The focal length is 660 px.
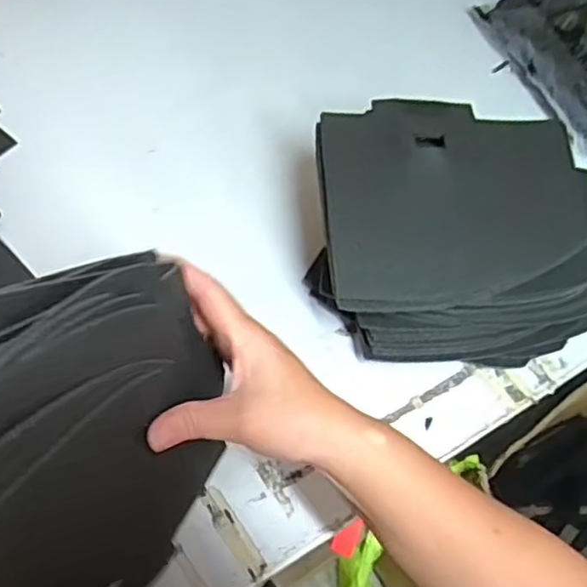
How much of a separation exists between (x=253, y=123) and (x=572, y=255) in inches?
13.66

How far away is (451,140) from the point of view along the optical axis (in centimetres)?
61.8

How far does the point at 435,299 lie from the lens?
57.3 cm

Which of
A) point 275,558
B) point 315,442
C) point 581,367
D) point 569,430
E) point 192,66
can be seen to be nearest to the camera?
point 315,442

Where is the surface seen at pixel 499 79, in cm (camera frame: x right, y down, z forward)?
(23.2, -24.1, 83.4)

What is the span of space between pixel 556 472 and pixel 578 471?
3.7 cm

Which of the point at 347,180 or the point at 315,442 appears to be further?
the point at 347,180

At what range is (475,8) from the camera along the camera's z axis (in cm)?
89.7

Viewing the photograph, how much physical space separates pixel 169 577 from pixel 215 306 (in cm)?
23.6

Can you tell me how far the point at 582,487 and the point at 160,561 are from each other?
106.7 centimetres

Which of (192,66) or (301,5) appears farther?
(301,5)

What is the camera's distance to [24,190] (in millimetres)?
659

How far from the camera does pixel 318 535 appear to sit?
1.684 ft

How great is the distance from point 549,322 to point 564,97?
31.1 centimetres

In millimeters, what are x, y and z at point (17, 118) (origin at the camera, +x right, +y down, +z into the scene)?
(-298, -186, 711)

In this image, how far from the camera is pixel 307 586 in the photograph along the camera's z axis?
115.0 cm

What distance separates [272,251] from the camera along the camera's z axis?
65.3 cm

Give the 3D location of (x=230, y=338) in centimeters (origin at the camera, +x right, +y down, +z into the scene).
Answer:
(-3.7, 2.6, 37.9)

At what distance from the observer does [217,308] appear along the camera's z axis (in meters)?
0.38

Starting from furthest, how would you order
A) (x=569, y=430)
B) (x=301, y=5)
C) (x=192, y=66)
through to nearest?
1. (x=569, y=430)
2. (x=301, y=5)
3. (x=192, y=66)

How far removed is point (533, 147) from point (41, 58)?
0.53 metres

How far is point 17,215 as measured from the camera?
0.64 metres

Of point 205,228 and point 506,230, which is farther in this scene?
point 205,228
